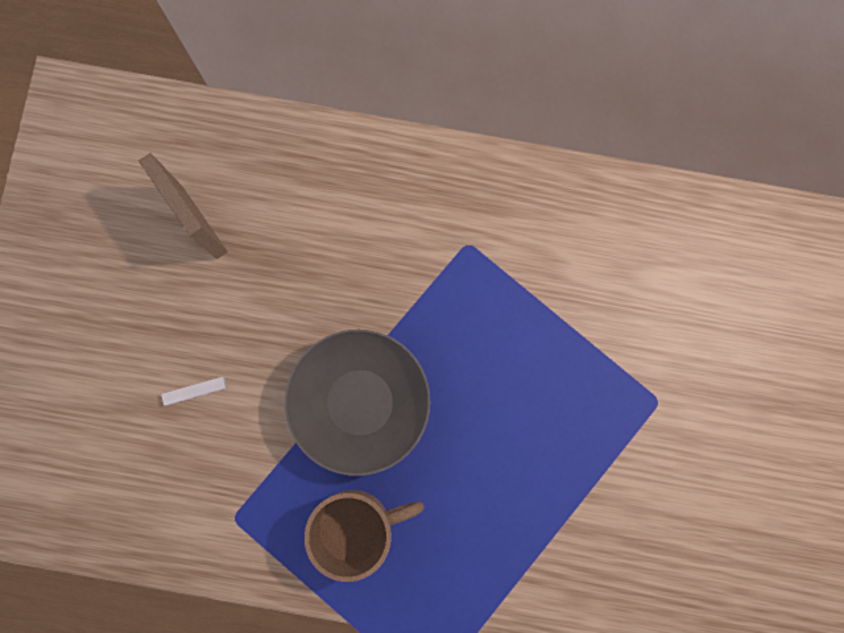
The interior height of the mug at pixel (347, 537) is 6 cm.
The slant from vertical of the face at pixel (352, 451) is 45 degrees.
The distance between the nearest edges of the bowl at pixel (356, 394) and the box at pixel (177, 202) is 13 cm.
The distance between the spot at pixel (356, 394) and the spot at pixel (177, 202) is 25 cm.
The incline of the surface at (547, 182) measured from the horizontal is 0 degrees.
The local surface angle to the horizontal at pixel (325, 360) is 48 degrees.
